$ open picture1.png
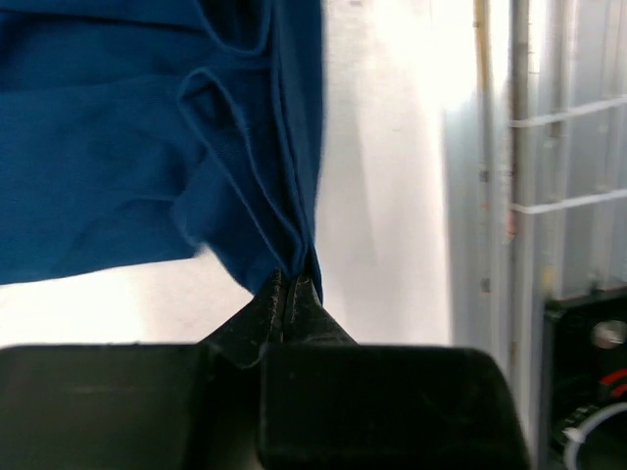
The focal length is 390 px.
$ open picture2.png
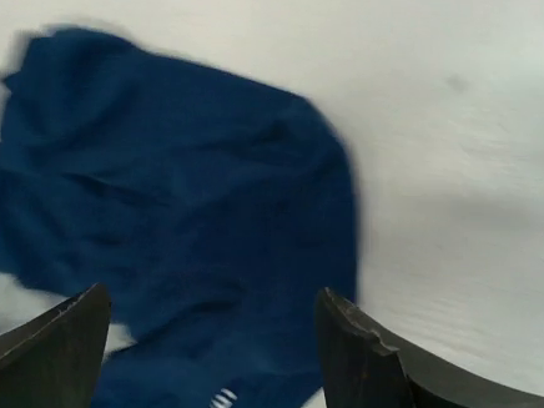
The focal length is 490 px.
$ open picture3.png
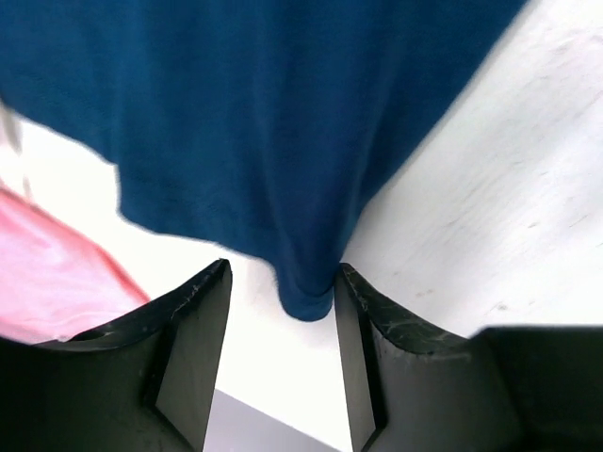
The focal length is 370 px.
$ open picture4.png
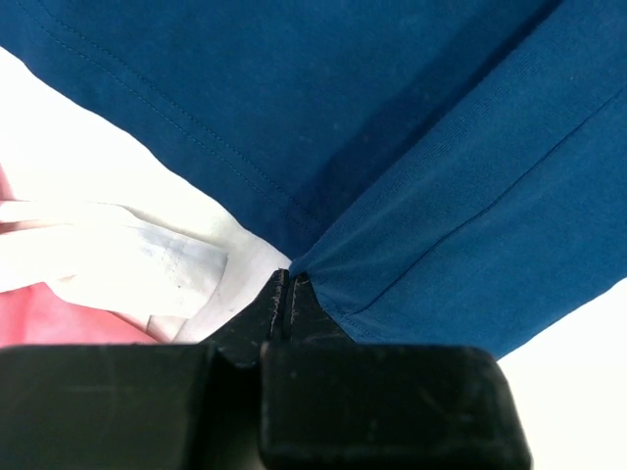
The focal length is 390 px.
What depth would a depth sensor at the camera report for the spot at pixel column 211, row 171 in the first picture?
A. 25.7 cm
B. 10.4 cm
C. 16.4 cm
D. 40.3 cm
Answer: C.
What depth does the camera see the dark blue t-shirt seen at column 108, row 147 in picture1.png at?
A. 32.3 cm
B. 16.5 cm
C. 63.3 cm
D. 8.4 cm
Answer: B.
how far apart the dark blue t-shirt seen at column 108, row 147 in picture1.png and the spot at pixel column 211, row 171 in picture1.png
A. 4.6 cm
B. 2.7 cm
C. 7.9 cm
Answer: A.
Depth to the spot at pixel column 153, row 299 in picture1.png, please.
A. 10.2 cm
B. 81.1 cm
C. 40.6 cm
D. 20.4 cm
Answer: D.
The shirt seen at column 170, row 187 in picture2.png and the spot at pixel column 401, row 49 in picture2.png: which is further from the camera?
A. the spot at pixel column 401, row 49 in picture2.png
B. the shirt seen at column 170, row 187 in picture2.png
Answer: B.
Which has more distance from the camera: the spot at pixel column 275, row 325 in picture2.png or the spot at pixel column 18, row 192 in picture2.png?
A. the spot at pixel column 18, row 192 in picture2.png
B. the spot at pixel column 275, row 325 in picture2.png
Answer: A.
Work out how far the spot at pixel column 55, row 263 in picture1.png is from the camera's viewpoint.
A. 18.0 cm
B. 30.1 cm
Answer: A.
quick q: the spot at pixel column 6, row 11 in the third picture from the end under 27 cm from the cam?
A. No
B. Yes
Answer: A.
